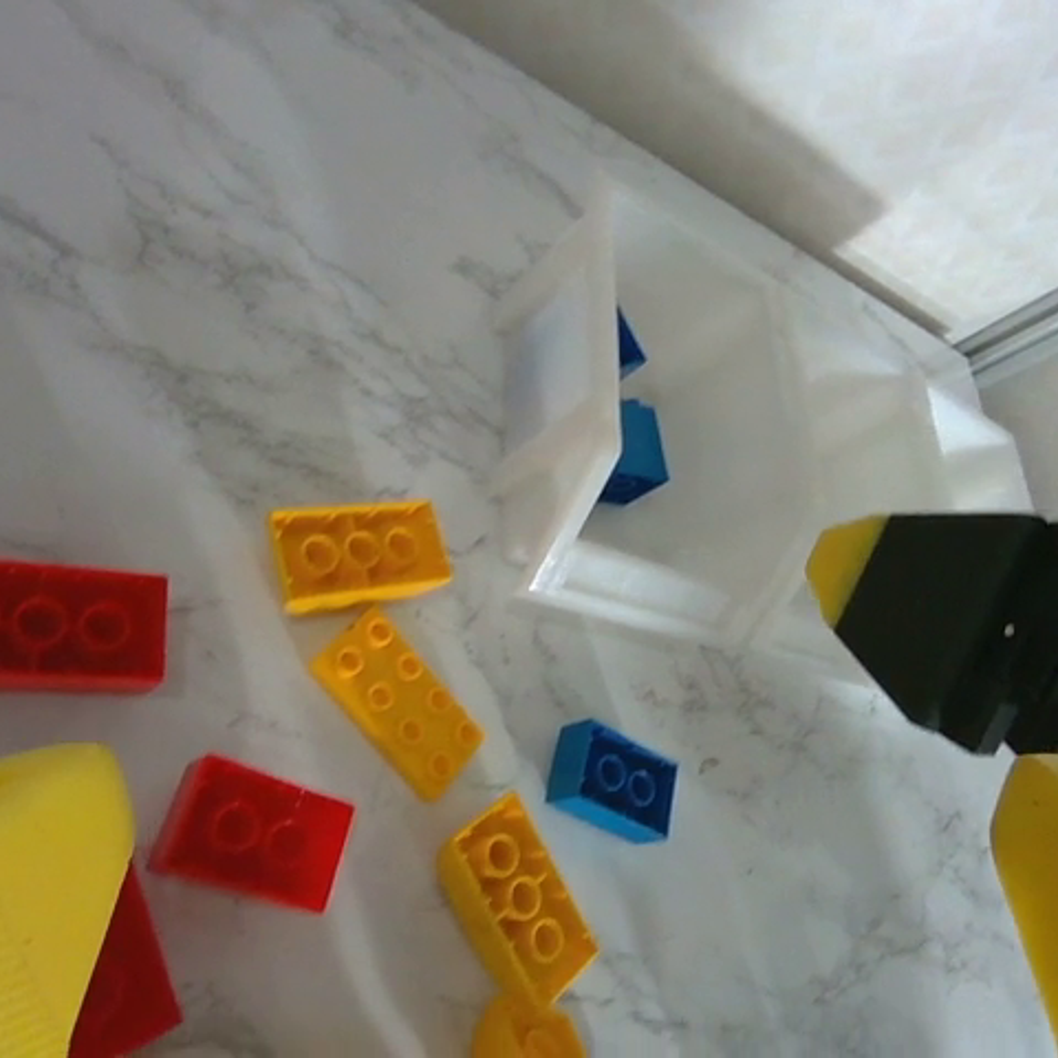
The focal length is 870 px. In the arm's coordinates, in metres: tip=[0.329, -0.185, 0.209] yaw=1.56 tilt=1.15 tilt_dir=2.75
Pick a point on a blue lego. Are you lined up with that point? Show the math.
Blue lego: at (613, 781)
Spot straight below the gripper: (102, 899)
Error right in the picture ≈ 0.167 m
Error up in the picture ≈ 0.052 m
Picture right, in the arm's axes = (cos(yaw), sin(yaw)) = (cos(1.56), sin(1.56)) = (0.011, 1.000)
Picture up, in the arm's axes = (-sin(yaw), cos(yaw)) = (-1.000, 0.011)
Move = error right × picture right + error up × picture up = 0.167 × (0.011, 1.000) + 0.052 × (-1.000, 0.011) = (-0.050, 0.168) m
New position = tip + move = (0.329, -0.185) + (-0.050, 0.168) = (0.279, -0.017) m
Length of the move = √((-0.050)² + 0.168²) = 0.175 m
Lined up (within 0.02 m)? 0.175 ≥ 0.02, so no
